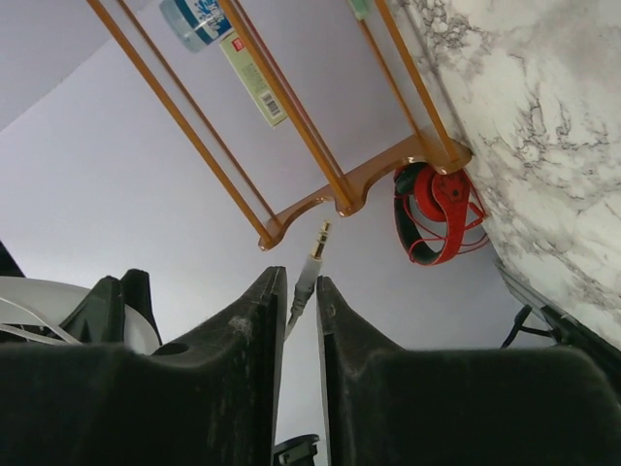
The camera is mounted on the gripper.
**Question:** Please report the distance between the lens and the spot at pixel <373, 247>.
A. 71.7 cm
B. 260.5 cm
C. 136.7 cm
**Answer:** A.

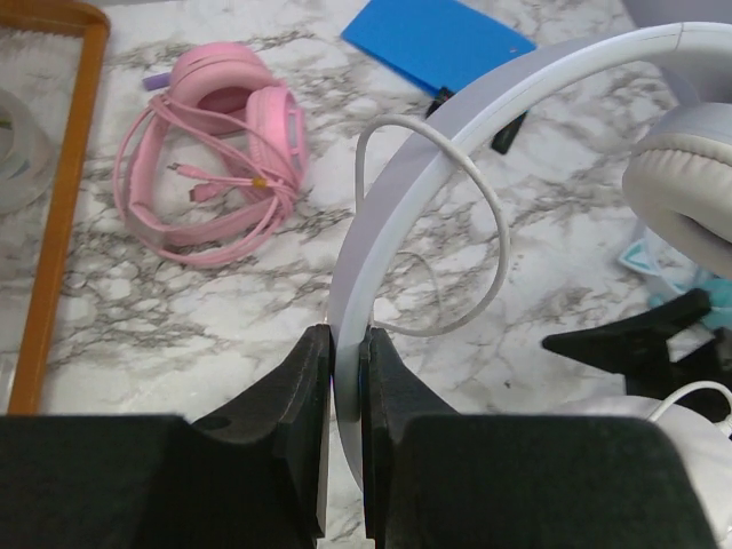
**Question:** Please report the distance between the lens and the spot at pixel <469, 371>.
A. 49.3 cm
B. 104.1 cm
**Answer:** A.

